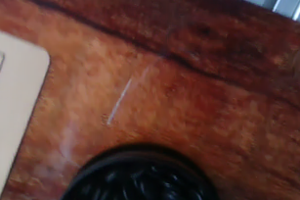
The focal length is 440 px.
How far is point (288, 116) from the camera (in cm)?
35.6
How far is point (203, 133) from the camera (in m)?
0.36
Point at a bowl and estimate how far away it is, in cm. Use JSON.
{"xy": [139, 182], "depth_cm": 32.5}
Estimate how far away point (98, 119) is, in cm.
36.3
